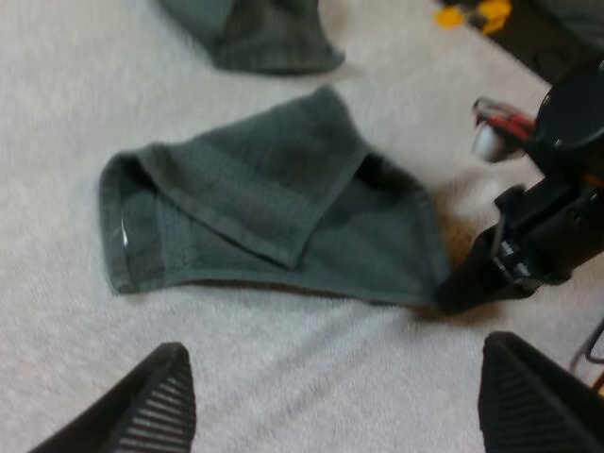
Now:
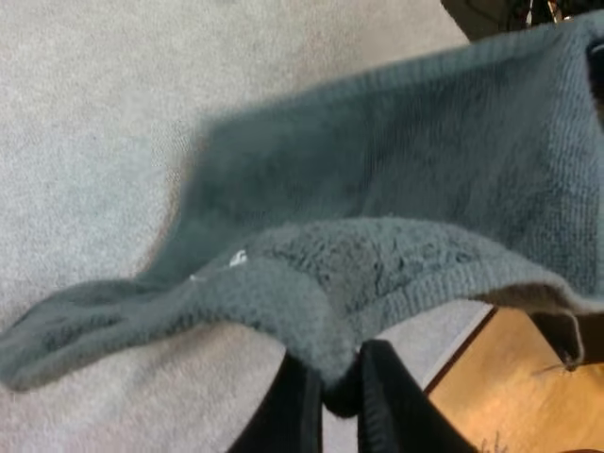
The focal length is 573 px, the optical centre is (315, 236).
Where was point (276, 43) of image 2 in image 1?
[368, 110]
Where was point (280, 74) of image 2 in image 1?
[374, 133]
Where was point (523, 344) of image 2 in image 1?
out of view
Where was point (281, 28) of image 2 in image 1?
[371, 98]
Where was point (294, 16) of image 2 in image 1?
[382, 87]
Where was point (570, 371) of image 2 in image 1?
out of view
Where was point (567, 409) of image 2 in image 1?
out of view
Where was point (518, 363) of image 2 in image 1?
out of view
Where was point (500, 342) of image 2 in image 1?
out of view
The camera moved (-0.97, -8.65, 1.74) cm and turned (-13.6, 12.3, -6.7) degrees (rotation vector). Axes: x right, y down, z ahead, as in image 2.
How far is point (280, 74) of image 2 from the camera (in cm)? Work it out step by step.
Same point in image 1: (374, 133)
Lens distortion: small
Corrected for the turn = (374, 133) rotated by (13.6, -12.3, 6.7) degrees = (271, -16)
Shift in y = -16 − 74 = -90 px
Pixels from centre = -16 − 236 = -252 px
Depth = (focal length × move down − pixels from centre × move ahead) / shift = (573 × (-8.65) − (-252) × 1.74) / (-90) = (-4956.45 − (-438.48)) / (-90) = -4517.97 / (-90) = 50.2 cm
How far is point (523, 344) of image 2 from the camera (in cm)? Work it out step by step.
Same point in image 1: out of view, so can't triangulate
Estimated depth ≈ 53.5 cm
